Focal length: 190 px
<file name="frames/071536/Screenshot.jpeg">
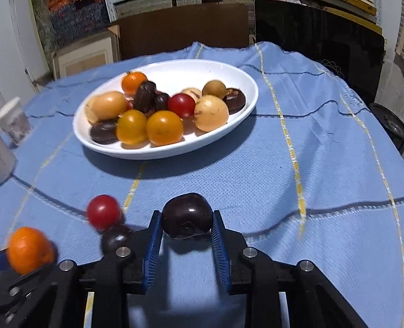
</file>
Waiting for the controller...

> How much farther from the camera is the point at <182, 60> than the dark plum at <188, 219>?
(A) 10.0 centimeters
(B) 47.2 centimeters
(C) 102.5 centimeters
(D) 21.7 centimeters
D
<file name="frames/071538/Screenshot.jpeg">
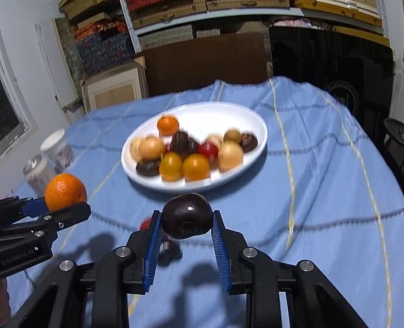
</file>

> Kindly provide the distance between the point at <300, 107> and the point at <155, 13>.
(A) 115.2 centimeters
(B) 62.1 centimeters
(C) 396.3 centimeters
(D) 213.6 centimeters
A
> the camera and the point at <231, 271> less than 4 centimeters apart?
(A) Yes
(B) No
B
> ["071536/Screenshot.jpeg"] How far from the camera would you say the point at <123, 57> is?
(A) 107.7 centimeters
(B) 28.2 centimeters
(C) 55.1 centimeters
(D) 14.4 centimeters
A
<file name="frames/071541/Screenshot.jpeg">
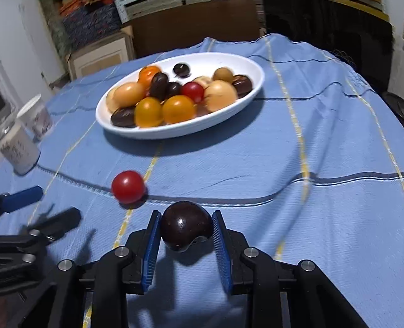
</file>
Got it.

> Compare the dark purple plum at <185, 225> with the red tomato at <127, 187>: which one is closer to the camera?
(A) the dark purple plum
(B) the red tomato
A
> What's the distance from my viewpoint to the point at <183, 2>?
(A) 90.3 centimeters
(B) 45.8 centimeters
A
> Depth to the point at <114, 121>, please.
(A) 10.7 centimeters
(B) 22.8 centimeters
B
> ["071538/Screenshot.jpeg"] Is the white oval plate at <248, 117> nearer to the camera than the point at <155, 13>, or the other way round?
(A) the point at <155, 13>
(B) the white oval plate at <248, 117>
B
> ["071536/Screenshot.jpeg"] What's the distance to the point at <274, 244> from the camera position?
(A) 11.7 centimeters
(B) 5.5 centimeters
A
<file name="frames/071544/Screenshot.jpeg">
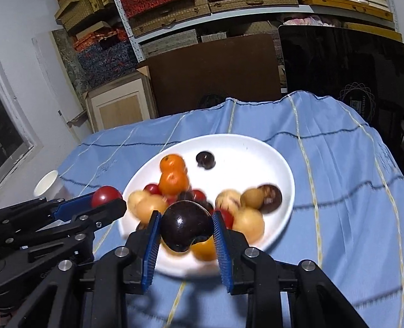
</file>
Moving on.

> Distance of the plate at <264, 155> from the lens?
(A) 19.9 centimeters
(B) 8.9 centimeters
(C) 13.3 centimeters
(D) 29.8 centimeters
D
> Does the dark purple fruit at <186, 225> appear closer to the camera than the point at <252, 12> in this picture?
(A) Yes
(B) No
A
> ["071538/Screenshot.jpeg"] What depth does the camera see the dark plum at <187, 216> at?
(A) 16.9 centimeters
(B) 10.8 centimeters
B
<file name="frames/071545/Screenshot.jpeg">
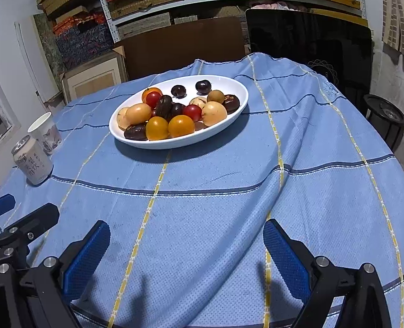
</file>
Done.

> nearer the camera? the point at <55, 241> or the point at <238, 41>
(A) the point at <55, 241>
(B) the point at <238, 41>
A
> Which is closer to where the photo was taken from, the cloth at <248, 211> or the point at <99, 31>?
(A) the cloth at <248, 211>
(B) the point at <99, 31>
A
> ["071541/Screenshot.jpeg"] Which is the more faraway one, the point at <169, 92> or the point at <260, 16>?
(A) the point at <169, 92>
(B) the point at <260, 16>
B
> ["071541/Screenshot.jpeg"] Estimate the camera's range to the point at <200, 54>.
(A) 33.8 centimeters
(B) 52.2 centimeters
A
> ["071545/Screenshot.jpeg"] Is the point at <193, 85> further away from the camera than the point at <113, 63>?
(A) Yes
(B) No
B
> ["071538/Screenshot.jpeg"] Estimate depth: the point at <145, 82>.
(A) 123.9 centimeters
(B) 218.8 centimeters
A
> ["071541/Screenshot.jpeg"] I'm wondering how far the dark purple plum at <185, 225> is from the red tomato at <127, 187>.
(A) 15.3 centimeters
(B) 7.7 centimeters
B
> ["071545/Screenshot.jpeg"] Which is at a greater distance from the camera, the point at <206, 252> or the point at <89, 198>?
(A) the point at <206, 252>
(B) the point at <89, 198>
B
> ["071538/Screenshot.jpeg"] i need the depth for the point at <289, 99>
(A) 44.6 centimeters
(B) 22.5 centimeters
A
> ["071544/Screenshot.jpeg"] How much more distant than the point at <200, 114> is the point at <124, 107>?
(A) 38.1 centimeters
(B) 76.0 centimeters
B
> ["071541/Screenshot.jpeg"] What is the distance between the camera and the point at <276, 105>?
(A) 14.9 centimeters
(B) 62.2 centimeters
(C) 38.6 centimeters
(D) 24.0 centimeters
D
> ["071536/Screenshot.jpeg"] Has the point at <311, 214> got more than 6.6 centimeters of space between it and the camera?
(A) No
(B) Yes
B
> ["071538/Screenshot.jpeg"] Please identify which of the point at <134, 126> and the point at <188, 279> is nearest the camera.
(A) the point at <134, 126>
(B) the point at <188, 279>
B
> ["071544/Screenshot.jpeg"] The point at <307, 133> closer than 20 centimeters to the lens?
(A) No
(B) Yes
A
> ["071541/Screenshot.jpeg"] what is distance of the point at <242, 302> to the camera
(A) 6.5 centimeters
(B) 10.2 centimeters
B
